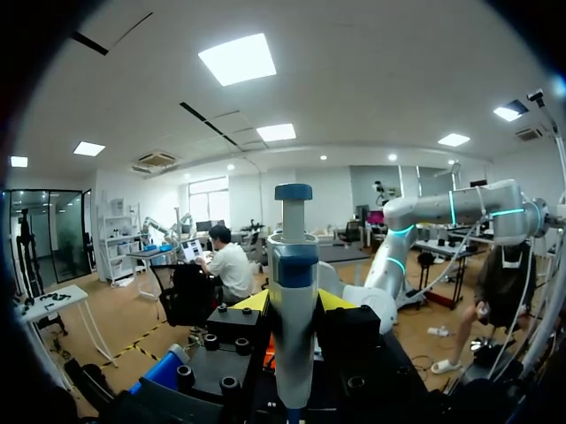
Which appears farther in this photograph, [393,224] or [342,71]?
[342,71]

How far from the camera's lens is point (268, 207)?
5.340m

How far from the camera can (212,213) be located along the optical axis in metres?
5.532

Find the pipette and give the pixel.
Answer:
(294, 266)

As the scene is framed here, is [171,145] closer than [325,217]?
Yes

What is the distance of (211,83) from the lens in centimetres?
143.4

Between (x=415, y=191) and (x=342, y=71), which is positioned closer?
(x=342, y=71)

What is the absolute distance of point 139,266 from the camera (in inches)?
137.30

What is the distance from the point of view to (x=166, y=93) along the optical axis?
1340 mm

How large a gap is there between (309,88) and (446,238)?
3.709 meters

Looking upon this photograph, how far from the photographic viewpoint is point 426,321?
1.445 meters

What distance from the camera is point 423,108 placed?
182.6 centimetres

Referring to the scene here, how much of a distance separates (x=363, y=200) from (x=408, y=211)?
5042 millimetres

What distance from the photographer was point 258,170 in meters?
5.233

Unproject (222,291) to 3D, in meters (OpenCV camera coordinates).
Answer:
(-0.626, 0.634, 1.532)

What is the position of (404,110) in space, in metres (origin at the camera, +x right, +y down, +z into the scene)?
(1.648, -1.613, 2.031)

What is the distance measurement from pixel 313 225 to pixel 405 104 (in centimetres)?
391.6

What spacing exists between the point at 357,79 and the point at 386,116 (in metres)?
1.061
